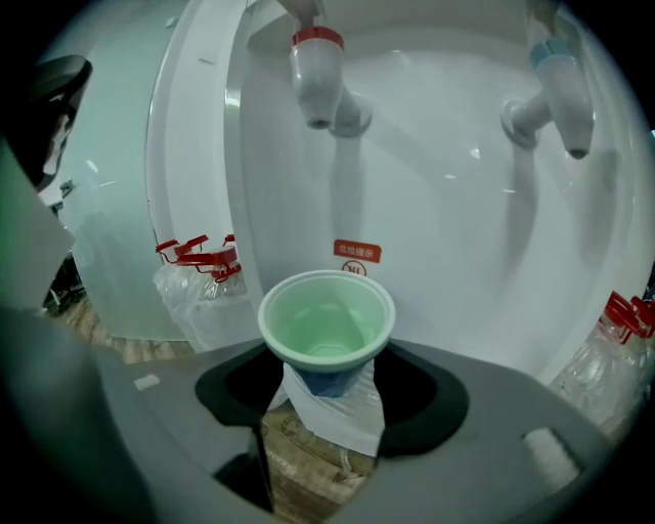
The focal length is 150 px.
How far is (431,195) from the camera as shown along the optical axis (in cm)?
7.5

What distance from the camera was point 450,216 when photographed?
0.241ft

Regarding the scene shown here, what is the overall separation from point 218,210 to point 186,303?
0.517 meters

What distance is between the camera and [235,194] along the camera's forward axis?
0.347 ft

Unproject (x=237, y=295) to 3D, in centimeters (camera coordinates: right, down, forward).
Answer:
(-18.4, 7.1, 28.8)

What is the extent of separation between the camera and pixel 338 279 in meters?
0.094

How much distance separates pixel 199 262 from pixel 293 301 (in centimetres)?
24.7

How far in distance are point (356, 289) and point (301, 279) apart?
34mm

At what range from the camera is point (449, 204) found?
72 millimetres

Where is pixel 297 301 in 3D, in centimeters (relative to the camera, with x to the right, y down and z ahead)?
(-1.8, 2.5, 9.3)

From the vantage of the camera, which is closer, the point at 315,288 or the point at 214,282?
the point at 315,288

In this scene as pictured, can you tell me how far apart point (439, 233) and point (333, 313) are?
0.083m

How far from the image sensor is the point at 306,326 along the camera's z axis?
98mm

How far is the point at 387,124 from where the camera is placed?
0.227ft

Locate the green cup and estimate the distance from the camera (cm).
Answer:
[325, 317], 9.9 cm

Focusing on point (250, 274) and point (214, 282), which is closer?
point (250, 274)

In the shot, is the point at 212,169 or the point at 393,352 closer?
the point at 393,352

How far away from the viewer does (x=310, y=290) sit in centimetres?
9.5
